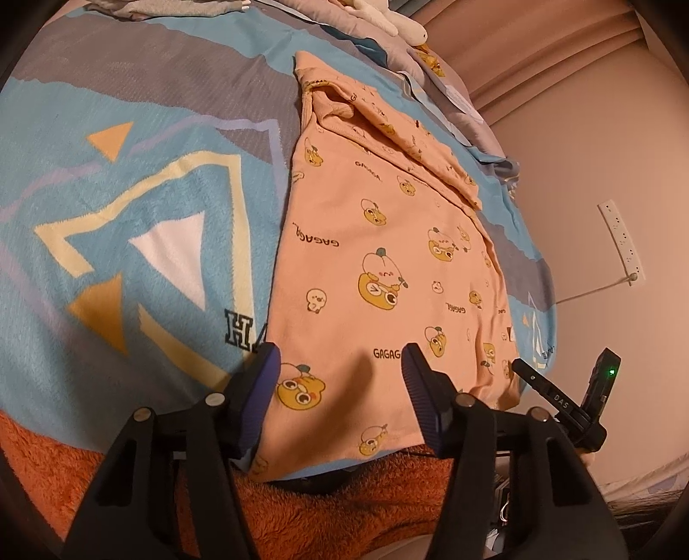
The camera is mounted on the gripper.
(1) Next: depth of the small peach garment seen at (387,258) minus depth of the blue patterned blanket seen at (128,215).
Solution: 10.3 cm
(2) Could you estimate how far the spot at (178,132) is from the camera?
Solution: 11.5 cm
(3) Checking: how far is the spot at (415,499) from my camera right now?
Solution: 21.9 cm
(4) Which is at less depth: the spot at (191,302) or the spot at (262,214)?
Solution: The spot at (191,302)
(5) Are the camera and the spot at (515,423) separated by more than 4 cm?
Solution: Yes
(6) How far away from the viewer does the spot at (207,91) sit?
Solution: 14.1 cm
